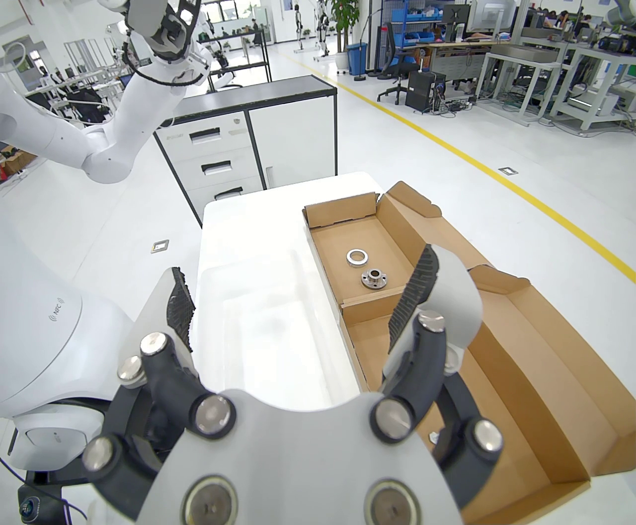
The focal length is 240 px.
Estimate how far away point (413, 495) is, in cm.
4.7
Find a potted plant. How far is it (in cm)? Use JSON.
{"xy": [345, 13], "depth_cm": 437.6}
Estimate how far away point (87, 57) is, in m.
4.29
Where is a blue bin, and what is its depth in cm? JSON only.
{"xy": [356, 53], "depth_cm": 442.8}
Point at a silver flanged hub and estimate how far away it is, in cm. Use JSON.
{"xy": [374, 279], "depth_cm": 52.0}
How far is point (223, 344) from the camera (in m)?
0.46
